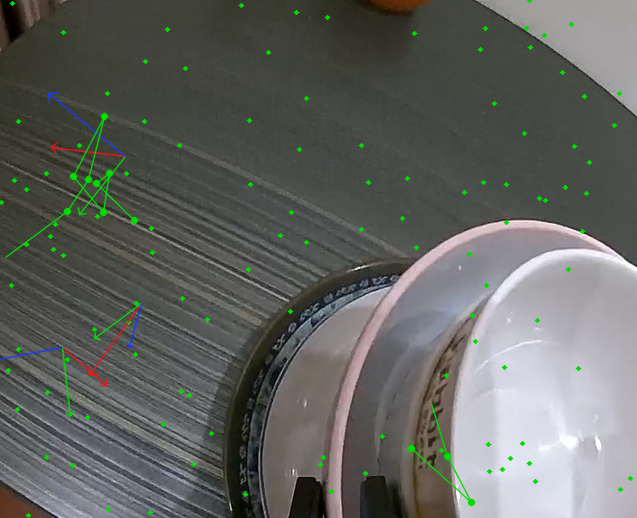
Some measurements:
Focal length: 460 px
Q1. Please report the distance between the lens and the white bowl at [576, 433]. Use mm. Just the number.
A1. 125

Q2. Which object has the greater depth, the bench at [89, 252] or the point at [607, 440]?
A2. bench at [89, 252]

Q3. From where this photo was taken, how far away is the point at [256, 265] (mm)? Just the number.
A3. 238

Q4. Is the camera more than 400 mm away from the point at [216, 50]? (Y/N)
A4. N

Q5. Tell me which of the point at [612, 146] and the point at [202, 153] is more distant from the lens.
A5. point at [612, 146]

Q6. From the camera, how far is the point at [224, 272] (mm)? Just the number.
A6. 232

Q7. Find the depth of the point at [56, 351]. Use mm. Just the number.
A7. 195

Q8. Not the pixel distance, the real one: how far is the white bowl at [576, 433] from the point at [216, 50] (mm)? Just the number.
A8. 319

